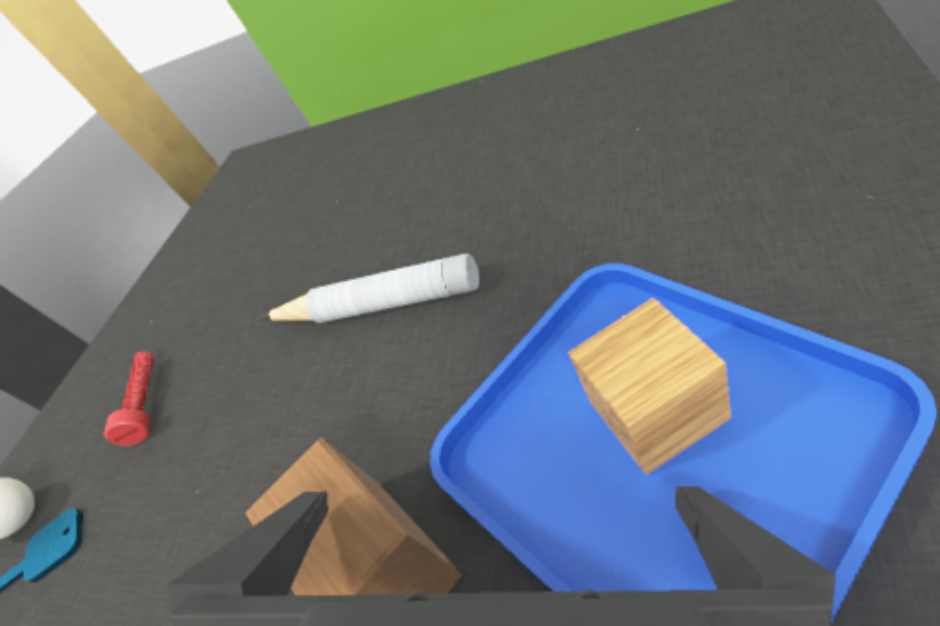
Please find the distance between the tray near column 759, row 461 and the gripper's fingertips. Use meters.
0.083 meters
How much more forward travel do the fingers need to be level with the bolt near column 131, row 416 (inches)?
4.6 inches
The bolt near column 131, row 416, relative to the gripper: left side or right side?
left
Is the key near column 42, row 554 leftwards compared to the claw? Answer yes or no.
yes
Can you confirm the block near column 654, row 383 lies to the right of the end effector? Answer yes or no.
yes
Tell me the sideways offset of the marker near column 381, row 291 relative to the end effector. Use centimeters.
6.0 centimeters to the left
